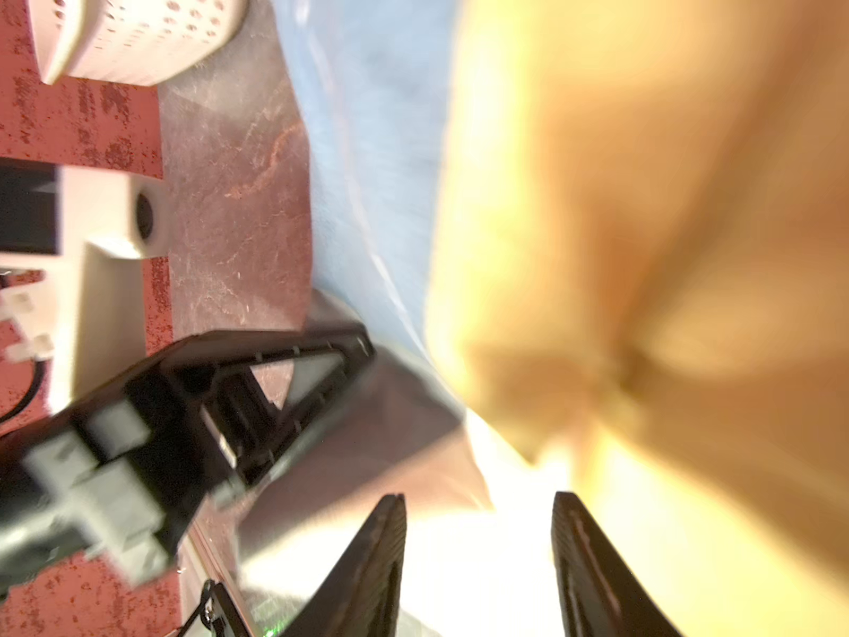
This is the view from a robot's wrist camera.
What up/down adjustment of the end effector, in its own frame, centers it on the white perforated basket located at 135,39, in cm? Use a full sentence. The TCP, moving up or down in the gripper's frame to center on the white perforated basket located at 135,39, needs to go 13.6 cm up.
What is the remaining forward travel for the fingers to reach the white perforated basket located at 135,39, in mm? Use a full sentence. Counting only the direction the gripper points, the white perforated basket located at 135,39 is ahead of the jaw tips by 231 mm.
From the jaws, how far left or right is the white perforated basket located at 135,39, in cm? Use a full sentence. The left/right gap between the gripper fingers and the white perforated basket located at 135,39 measures 23.4 cm to the left.
